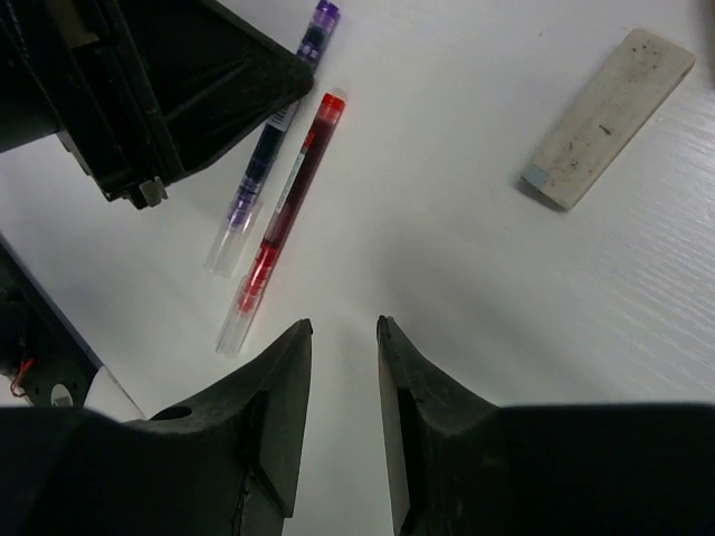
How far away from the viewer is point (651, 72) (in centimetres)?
12.8

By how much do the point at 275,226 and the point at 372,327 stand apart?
0.066 metres

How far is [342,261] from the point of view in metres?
0.199

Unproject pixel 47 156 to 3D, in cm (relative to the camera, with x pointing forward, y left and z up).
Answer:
(32.8, 23.5, 8.6)

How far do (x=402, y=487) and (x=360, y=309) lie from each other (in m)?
0.124

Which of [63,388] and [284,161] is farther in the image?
[63,388]

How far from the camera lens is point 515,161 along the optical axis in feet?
0.522

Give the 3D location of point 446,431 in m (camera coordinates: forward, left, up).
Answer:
(0.041, -0.008, -0.015)

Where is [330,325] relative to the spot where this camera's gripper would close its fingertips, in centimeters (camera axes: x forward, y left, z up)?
(5.5, 0.8, -0.6)

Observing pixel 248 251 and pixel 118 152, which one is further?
pixel 248 251

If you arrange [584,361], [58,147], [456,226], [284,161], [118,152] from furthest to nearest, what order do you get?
[58,147] > [284,161] > [456,226] > [584,361] > [118,152]

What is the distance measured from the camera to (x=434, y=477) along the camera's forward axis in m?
0.051

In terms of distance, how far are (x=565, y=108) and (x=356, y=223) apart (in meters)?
0.091

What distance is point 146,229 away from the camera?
0.271 m

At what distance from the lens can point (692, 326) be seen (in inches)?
5.30

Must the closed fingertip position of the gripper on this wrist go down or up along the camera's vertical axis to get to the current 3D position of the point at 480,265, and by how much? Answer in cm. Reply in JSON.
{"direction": "up", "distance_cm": 2.1}

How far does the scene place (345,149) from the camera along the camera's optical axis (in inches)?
7.70

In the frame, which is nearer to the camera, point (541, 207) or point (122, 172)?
point (122, 172)

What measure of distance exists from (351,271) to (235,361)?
8.9 cm

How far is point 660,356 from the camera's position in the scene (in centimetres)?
13.9

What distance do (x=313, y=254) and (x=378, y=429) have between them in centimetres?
8.4

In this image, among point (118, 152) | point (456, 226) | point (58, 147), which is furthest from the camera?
point (58, 147)

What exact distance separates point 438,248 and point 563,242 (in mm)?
46

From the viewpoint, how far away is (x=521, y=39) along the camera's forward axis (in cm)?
15.6

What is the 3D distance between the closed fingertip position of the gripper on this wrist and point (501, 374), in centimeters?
6.4

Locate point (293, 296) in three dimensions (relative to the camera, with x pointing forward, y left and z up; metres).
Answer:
(0.214, 0.032, -0.012)

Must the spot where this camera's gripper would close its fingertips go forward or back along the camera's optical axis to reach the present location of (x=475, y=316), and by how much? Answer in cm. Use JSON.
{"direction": "forward", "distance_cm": 2.0}
